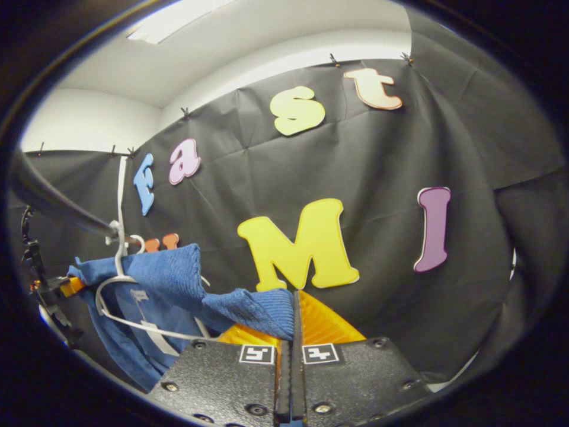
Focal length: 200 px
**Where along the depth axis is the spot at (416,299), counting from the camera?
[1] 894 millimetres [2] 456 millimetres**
2

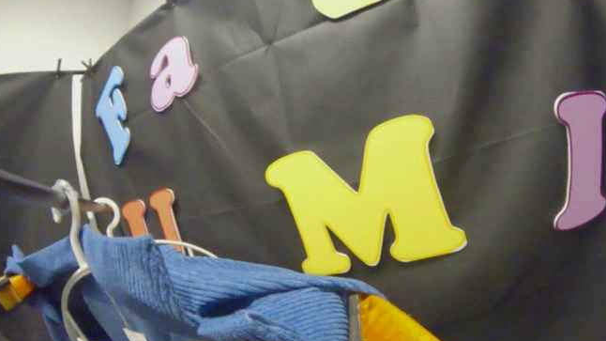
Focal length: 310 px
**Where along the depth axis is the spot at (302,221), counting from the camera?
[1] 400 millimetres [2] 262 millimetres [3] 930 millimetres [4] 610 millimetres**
4

